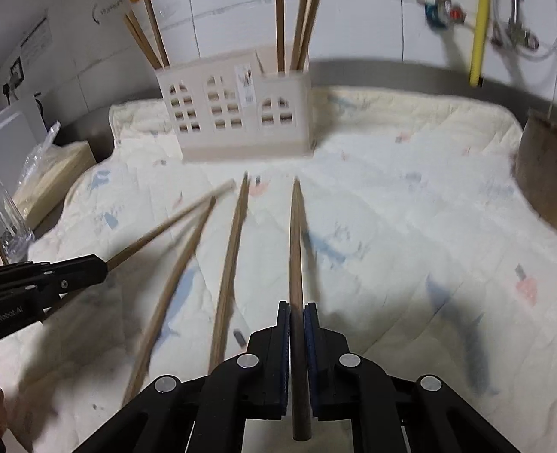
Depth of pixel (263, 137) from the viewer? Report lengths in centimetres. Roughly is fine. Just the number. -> 31
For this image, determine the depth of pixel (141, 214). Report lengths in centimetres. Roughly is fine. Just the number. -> 28
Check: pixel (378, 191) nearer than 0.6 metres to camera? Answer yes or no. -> Yes
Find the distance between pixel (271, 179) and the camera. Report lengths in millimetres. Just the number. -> 284
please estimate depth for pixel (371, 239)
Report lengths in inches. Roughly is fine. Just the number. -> 8
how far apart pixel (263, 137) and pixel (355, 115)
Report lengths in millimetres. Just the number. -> 154
